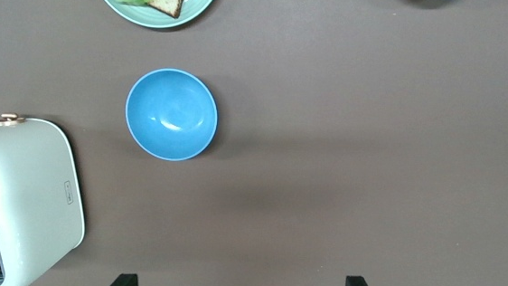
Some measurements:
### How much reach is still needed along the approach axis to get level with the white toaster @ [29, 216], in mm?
about 295mm

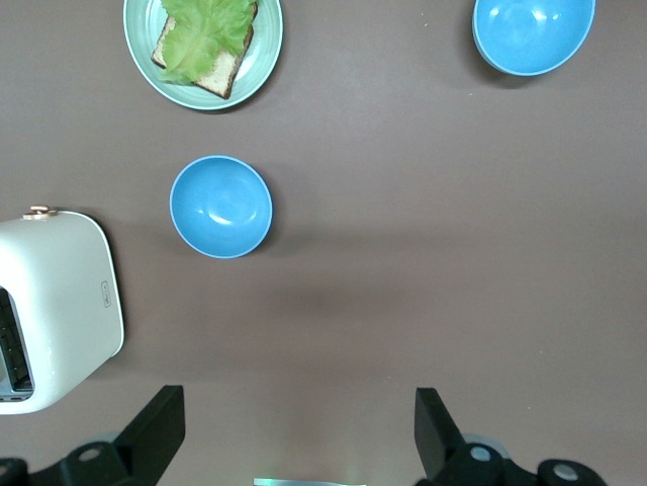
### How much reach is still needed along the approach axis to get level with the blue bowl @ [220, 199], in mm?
about 400mm

